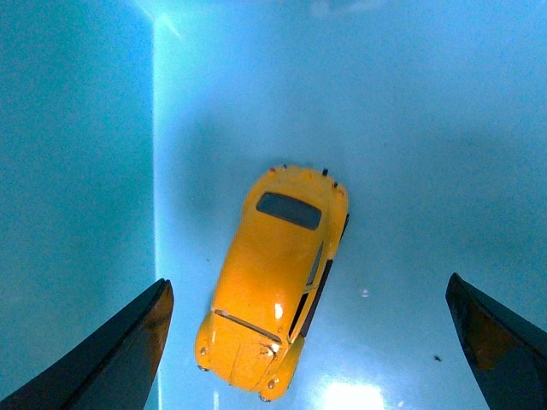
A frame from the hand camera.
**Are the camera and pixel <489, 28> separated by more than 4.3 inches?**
Yes.

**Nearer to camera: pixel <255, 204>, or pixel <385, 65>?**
Pixel <255, 204>.

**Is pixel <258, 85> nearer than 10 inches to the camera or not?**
Yes.

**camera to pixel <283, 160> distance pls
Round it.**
7 inches.

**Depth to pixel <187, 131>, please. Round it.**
8 inches.

